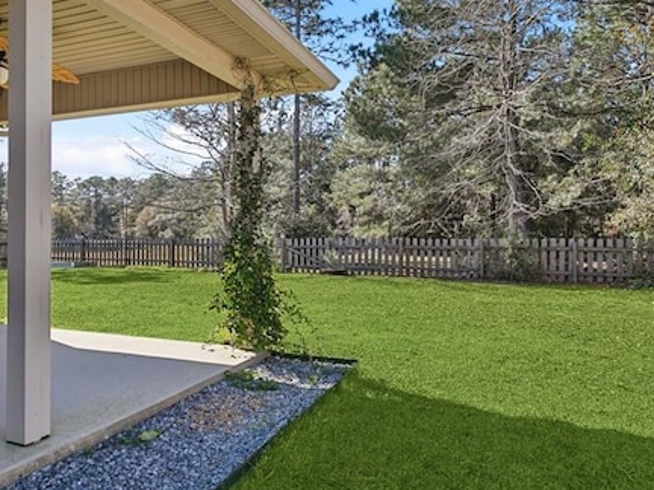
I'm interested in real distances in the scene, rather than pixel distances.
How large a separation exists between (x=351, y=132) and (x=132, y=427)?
12.3m

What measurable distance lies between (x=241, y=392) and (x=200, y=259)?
10.1 metres

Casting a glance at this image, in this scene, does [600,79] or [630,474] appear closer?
[630,474]

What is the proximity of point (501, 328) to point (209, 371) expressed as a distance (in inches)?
132

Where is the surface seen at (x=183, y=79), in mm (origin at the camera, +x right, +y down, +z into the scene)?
(-1192, -1383, 4279)

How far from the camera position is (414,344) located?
4882mm

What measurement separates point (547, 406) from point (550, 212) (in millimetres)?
9217

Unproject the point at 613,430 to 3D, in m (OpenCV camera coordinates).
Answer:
(1.54, 0.99, 2.85)

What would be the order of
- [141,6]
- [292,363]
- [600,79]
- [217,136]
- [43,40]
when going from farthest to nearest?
1. [217,136]
2. [600,79]
3. [292,363]
4. [141,6]
5. [43,40]

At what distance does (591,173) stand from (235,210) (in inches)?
394

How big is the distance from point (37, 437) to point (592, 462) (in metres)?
2.51

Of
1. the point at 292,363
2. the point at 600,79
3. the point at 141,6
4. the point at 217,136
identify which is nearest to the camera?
the point at 141,6

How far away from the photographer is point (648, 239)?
10391mm

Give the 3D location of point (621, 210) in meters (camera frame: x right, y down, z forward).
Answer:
(6.79, -0.80, 12.09)

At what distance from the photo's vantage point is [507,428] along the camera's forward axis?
2865 mm

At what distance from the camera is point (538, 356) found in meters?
4.48

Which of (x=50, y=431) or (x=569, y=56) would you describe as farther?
(x=569, y=56)

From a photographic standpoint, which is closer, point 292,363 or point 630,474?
point 630,474

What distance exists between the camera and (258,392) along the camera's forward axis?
3394 millimetres

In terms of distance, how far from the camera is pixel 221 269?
4.19 metres

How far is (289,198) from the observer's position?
1549 centimetres

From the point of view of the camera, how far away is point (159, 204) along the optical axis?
16.1 meters

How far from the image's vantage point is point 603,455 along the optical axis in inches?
99.8
